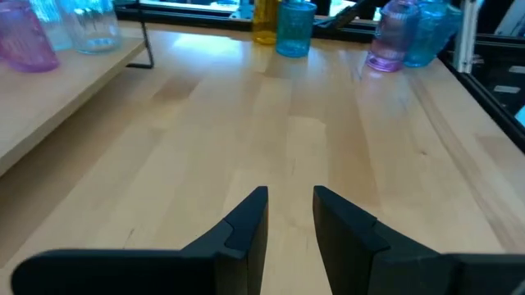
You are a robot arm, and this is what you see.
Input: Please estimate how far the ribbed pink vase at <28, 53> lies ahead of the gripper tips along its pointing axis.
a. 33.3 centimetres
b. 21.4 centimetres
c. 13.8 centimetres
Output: b. 21.4 centimetres
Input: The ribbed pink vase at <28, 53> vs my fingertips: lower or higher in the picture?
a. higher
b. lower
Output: a. higher
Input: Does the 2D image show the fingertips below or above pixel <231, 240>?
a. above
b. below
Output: a. above
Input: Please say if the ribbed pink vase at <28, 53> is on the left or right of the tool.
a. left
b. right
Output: a. left
